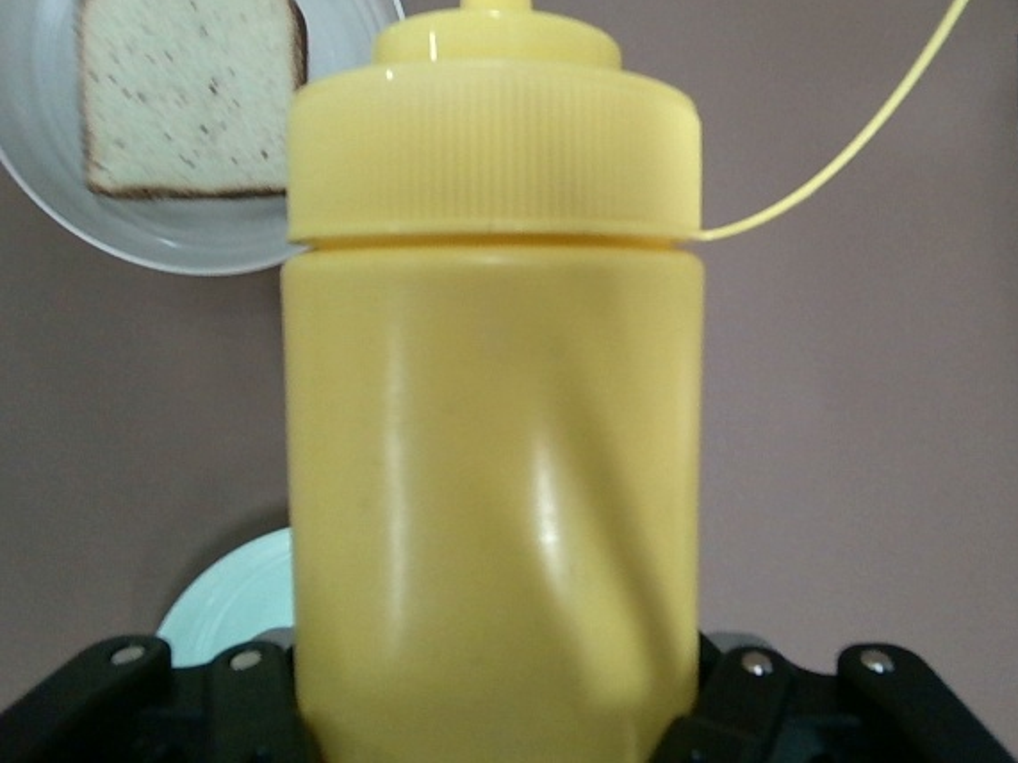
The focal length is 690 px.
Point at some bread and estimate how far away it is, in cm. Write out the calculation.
Location: (191, 27)
Edges: (79, 53), (305, 53)
Apparent span = 305 - 79 = 226 px
Real span ≈ 10.4 cm
Distance from the camera = focal length · real span / apparent span = 690 · 10.4 / 226 = 31.8 cm
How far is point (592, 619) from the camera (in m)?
0.08
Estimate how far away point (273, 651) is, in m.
0.10
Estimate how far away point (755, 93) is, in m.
0.39
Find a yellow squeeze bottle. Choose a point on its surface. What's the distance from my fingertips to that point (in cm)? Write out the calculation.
Where the fingertips would meet: pixel (529, 589), depth ≈ 16.4 cm
Yellow squeeze bottle: pixel (492, 291), depth ≈ 7.7 cm
Forward = object depth - fingertip depth = 7.7 - 16.4 = -8.7 cm
Right of the fingertips ≈ 0.2 cm
Down from the fingertips ≈ -6.5 cm
Total distance = √(forward² + right² + down²) = √((-8.7)² + 0.2² + (-6.5)²) = 10.9 cm
